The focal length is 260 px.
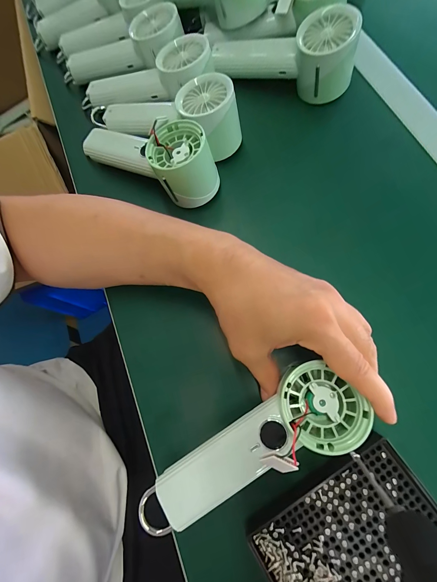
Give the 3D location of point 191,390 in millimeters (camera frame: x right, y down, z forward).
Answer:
(-28, 102, 265)

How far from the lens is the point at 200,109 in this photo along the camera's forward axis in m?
0.270

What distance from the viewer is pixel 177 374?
0.888 feet

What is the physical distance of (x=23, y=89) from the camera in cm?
66.9

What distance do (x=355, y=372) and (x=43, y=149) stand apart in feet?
1.655

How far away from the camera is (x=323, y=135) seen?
13.53 inches

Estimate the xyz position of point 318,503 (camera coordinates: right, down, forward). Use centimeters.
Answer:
(8.0, 17.0, 20.7)

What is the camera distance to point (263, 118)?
337 mm

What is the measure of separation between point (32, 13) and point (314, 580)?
2.669 ft

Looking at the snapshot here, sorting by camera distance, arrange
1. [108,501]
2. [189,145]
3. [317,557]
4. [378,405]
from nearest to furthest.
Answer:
1. [378,405]
2. [317,557]
3. [189,145]
4. [108,501]

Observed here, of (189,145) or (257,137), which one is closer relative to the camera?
(189,145)

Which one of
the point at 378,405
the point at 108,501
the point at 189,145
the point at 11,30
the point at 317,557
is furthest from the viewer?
the point at 11,30

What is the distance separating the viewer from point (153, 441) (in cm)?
24.3

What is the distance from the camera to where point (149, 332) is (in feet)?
0.914

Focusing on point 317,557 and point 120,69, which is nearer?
point 317,557

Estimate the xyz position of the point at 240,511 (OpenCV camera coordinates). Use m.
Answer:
(0.019, 0.192, 0.226)

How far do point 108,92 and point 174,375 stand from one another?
14.95 inches

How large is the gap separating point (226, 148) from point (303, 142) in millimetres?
119

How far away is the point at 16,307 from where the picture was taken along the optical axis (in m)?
1.026

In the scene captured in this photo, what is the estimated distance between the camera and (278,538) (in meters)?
0.204

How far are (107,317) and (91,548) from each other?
96.5cm

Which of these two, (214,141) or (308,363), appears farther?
(214,141)

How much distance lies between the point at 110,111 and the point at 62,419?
37.2 cm
